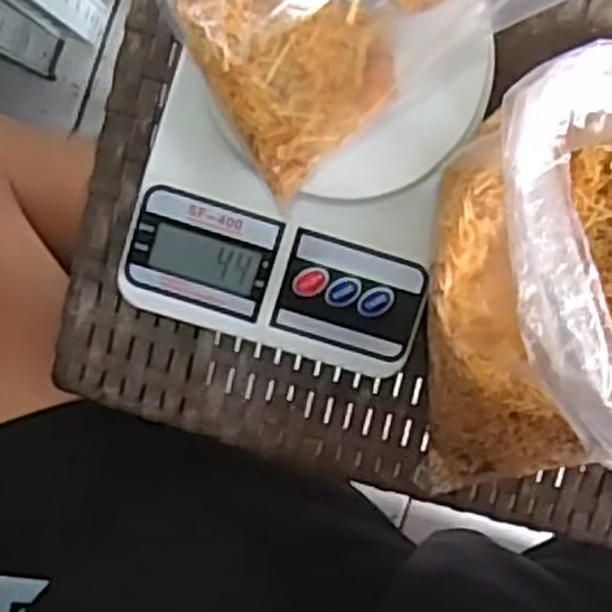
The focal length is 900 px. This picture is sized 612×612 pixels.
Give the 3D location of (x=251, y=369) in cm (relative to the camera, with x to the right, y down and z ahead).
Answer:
(-2.4, 2.8, 40.9)

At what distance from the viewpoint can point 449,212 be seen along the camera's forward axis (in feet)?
1.16

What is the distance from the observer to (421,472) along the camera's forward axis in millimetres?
408

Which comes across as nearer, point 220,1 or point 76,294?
point 220,1

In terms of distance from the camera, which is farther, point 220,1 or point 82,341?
point 82,341

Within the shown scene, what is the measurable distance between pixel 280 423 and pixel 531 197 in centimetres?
17.8

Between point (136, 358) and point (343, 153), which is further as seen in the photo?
point (136, 358)

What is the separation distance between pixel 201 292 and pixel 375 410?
95 millimetres

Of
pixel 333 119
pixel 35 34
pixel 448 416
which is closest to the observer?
pixel 333 119

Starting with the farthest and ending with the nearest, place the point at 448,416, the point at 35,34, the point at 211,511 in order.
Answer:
the point at 35,34, the point at 211,511, the point at 448,416

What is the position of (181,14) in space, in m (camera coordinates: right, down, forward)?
(-0.047, -0.112, 0.348)

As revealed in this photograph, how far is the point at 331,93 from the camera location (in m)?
0.34

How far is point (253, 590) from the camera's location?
447 millimetres

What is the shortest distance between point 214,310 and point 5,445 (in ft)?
0.45

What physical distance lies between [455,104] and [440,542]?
242mm

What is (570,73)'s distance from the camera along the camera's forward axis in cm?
28.3

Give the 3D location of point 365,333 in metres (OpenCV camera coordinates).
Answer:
(0.026, 0.012, 0.390)

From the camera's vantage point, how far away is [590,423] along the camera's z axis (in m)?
0.29

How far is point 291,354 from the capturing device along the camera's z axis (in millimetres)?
408

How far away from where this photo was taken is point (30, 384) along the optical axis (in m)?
0.46

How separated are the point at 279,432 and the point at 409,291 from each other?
8.9 centimetres

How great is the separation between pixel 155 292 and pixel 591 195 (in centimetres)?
19.1

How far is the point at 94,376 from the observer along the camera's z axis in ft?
1.35
